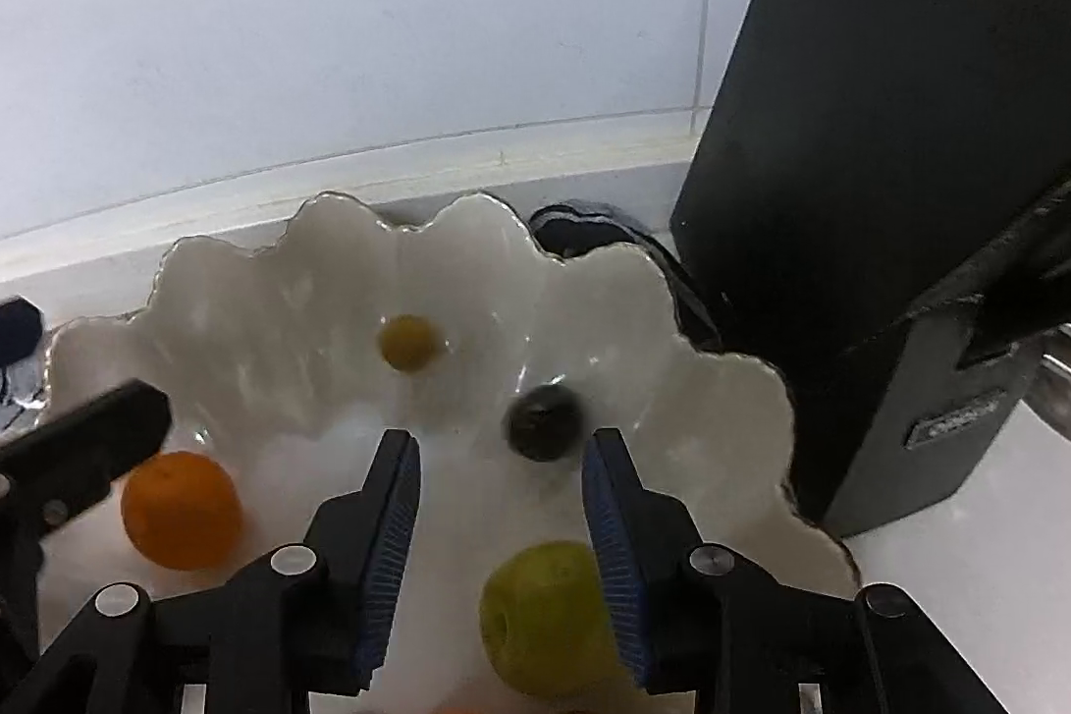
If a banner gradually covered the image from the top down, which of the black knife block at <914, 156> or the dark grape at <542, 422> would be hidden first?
the black knife block
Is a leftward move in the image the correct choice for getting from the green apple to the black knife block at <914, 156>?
no
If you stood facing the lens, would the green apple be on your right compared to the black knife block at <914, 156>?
yes
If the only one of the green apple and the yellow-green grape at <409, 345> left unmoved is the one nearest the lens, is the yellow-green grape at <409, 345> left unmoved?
no
